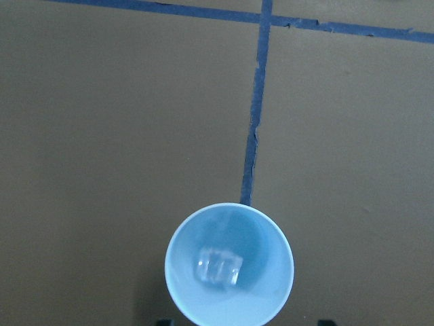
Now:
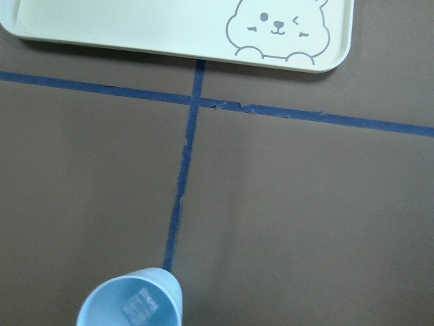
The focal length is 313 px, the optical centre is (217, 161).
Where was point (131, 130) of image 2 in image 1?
[195, 54]
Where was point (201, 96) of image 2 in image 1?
[272, 13]
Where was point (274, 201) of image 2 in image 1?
[362, 129]
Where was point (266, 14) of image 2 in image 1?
out of view
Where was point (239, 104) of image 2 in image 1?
[316, 21]
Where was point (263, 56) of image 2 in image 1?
out of view
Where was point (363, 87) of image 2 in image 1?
out of view
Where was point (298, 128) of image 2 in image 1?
[385, 47]
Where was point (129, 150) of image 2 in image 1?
[194, 76]
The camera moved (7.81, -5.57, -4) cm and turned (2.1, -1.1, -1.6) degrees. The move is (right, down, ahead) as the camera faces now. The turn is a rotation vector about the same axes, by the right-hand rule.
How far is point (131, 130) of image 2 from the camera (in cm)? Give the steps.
In image 1: (195, 54)
Lens distortion: small
Corrected for the turn = (195, 54) rotated by (-2.1, 1.1, 1.6) degrees = (204, 66)
Disparity in x = 204 - 131 = 73 px
Pixels from centre = 204 - 217 = -13 px
Depth = (focal length * move right - pixels from centre * move ahead) / disparity = (313 * 7.81 - (-13) * (-4)) / 73 = (2444.53 - 52) / 73 = 2392.53 / 73 = 32.8 cm
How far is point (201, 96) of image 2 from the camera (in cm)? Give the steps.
In image 1: (272, 13)
Lens distortion: small
Corrected for the turn = (272, 13) rotated by (-2.1, 1.1, 1.6) degrees = (281, 28)
Disparity in x = 281 - 201 = 80 px
Pixels from centre = 281 - 217 = 64 px
Depth = (focal length * move right - pixels from centre * move ahead) / disparity = (313 * 7.81 - 64 * (-4)) / 80 = (2444.53 - (-256)) / 80 = 2700.53 / 80 = 33.8 cm
